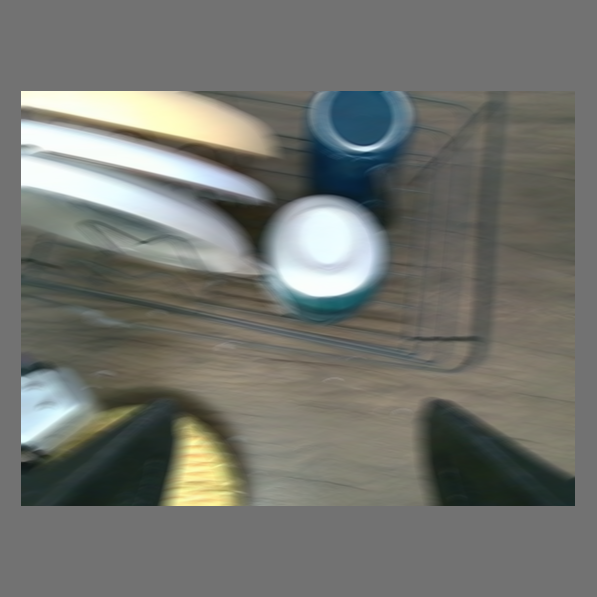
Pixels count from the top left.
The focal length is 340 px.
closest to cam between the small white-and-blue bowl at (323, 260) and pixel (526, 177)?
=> the small white-and-blue bowl at (323, 260)
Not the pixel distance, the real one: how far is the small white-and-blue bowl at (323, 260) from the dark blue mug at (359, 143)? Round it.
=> 9 cm
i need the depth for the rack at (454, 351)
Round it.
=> 33 cm
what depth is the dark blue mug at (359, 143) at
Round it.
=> 26 cm
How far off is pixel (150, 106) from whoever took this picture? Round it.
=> 19 cm
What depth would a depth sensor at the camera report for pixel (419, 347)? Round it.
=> 33 cm
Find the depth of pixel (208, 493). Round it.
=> 28 cm
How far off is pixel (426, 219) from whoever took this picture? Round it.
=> 36 cm
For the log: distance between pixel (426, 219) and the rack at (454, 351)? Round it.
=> 14 cm
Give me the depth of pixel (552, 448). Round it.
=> 31 cm
